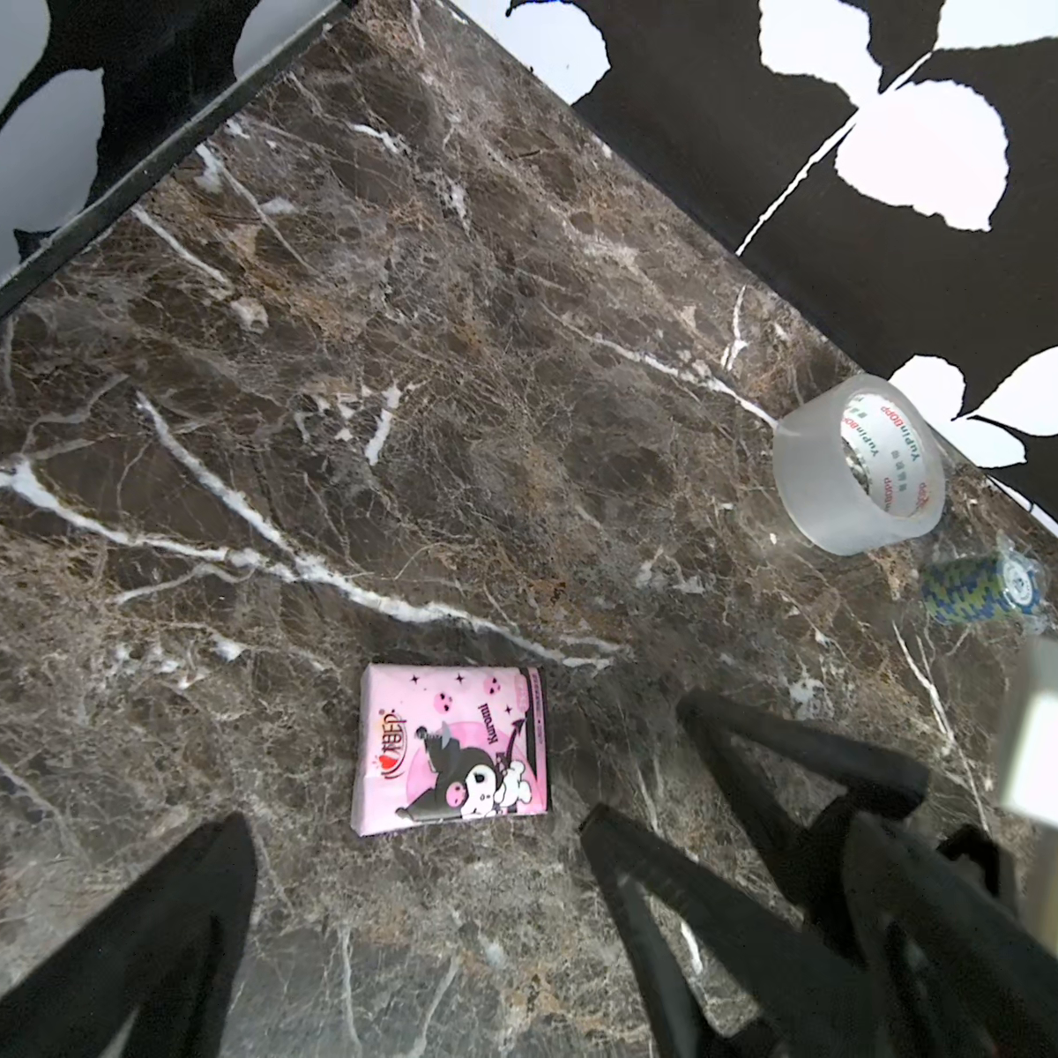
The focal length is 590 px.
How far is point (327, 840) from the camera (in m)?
0.22
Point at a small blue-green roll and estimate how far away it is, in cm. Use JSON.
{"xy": [972, 589], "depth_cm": 37.5}
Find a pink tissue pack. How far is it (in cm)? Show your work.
Pixel: (455, 725)
Endpoints: (362, 749), (544, 755)
Span in pixels = √((544 - 362)² + (755 - 749)²) = 182 px
True span ≈ 6.8 cm
Distance = focal length × true span / span in pixels = 590 × 6.8 / 182 = 22.0 cm
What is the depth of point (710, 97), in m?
0.38
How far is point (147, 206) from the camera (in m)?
0.25
